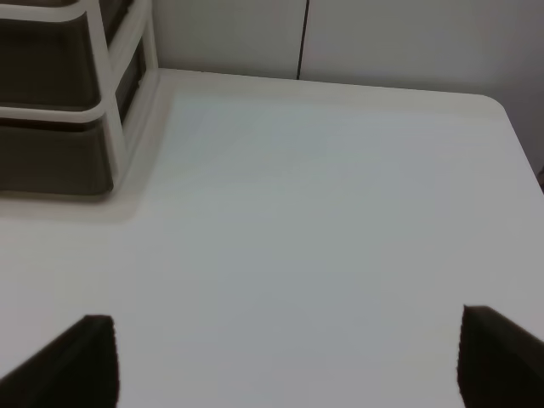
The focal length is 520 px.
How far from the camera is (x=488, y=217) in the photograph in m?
0.518

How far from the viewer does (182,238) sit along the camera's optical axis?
1.528 ft

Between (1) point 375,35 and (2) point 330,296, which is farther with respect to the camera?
(1) point 375,35

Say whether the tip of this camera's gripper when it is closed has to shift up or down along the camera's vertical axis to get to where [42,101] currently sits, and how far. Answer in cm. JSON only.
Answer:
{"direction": "up", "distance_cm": 11.2}

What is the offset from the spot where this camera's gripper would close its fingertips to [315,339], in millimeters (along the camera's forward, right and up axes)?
(288, 30, -76)

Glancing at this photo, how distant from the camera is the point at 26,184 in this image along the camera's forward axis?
18.65 inches

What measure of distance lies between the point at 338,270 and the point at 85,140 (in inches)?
9.58

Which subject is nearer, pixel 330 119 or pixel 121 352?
pixel 121 352

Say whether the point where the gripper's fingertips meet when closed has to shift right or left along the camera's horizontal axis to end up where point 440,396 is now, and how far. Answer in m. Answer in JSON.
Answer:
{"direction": "right", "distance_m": 0.120}

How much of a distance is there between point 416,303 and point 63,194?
1.086ft

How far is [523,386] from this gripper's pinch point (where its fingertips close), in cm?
5.0

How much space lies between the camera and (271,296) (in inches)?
17.00

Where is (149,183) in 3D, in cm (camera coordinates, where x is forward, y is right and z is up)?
(50.9, -12.2, 2.1)

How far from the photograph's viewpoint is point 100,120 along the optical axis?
436 mm

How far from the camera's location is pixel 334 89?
657 millimetres

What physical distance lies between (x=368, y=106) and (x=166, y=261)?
12.95 inches

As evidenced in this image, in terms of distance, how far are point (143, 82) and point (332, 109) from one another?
0.739ft

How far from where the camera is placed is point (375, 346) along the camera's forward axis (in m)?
0.409

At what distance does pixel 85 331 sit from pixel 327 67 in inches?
24.02

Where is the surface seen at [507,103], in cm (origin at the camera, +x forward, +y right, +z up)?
(70.5, 31.5, 13.7)

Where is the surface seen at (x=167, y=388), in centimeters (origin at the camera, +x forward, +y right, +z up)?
(37.2, -7.6, -13.1)

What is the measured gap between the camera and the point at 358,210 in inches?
20.05

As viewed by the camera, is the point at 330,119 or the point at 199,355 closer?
the point at 199,355

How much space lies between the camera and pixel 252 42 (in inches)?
25.42

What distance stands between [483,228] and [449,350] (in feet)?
0.486
